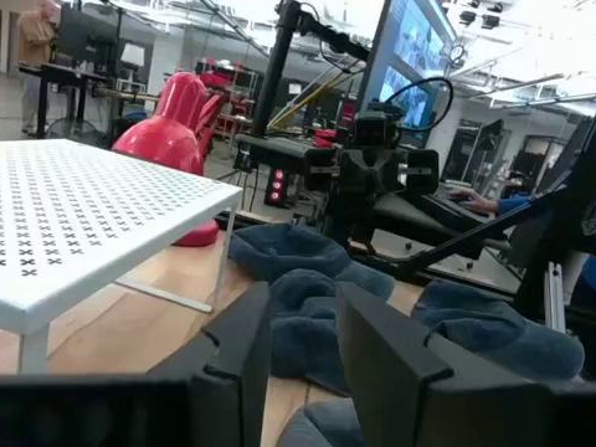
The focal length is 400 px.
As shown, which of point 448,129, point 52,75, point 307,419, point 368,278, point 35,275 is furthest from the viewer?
point 448,129

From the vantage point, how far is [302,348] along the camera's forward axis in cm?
41.2

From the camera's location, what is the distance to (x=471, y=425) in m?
0.049

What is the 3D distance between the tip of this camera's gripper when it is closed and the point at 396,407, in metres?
0.045

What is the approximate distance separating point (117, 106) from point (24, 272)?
126.51 inches

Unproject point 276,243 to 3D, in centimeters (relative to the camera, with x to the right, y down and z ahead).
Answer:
(-3.6, 3.2, 63.5)

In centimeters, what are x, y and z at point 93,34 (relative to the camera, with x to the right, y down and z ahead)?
(-132.6, -123.0, 250.2)

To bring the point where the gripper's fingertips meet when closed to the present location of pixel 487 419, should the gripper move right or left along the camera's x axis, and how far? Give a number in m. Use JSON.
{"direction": "right", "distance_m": 0.019}

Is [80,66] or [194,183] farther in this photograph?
[80,66]

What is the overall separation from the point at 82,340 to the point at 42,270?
0.820 feet

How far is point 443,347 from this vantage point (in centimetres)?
7.0

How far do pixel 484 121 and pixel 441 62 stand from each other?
213.6 centimetres

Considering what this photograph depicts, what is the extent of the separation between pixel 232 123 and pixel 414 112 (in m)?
2.421

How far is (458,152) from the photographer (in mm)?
3064

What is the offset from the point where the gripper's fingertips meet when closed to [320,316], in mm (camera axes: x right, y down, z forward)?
(23, 82, 336)

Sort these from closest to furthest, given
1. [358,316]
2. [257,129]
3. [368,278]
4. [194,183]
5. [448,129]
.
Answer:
[358,316] → [194,183] → [368,278] → [257,129] → [448,129]

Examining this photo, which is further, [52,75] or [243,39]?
[243,39]

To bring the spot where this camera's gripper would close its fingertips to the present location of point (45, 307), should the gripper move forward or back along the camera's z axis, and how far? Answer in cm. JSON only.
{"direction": "forward", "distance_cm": 5.5}

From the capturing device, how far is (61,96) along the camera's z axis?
2.942 m

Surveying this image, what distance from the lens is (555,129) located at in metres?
2.869

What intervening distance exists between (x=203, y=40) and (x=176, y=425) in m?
3.843

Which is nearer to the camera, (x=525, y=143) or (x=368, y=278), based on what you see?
(x=368, y=278)

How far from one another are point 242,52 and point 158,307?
10.977ft

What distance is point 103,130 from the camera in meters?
3.074

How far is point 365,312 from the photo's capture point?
0.279 ft

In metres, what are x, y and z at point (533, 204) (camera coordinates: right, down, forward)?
(0.374, -0.031, 0.669)

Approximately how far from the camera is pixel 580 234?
2.170ft
